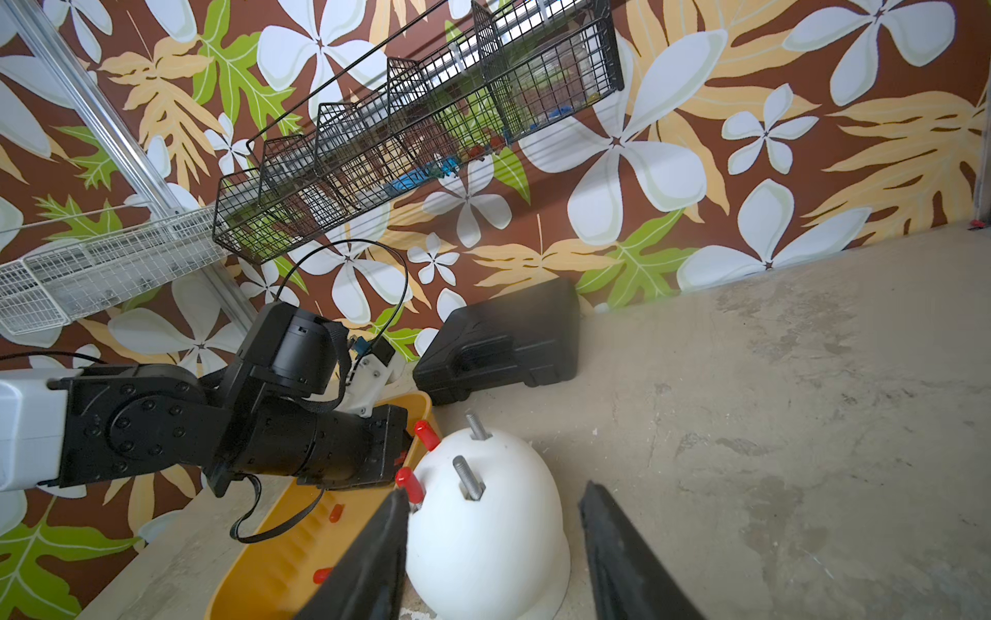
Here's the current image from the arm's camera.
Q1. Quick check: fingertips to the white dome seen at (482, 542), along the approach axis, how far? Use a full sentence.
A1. The axial distance from the jaws to the white dome seen at (482, 542) is 0.064m.

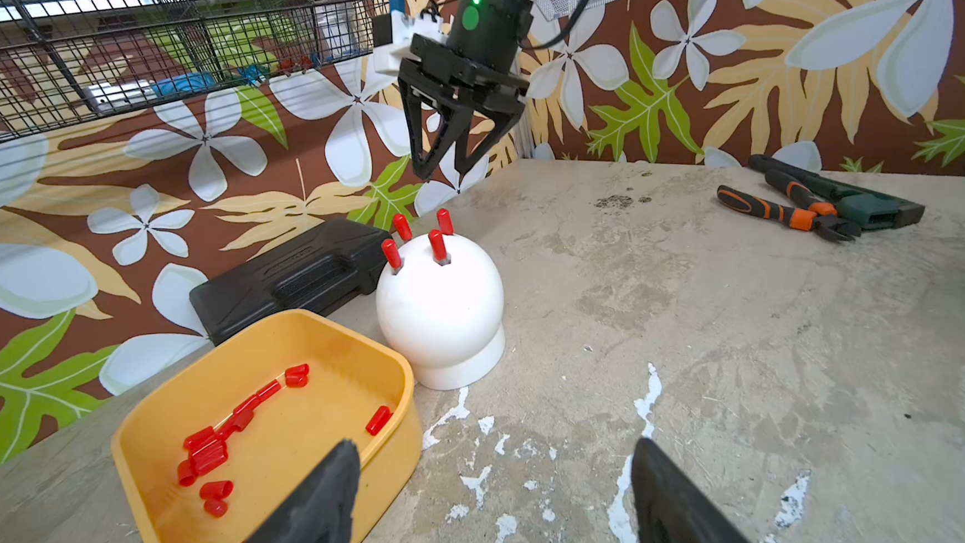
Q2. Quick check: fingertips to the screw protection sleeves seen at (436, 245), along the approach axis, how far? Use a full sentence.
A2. The axial distance from the jaws to the screw protection sleeves seen at (436, 245) is 0.208m.

